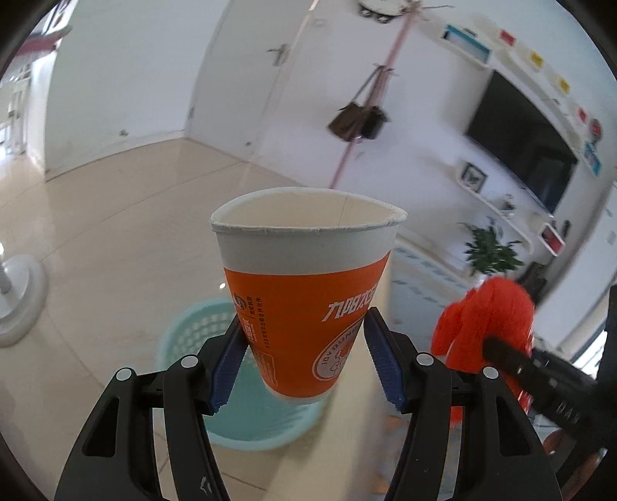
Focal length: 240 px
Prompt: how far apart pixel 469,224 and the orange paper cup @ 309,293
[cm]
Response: About 186.3 centimeters apart.

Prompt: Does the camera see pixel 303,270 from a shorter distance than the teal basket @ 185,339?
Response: Yes

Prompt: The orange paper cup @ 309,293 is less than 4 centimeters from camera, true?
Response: No

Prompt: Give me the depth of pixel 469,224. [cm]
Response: 147.1 centimeters from the camera.

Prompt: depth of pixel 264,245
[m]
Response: Estimated at 0.068 meters.

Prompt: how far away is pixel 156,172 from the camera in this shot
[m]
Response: Close to 1.145 meters.

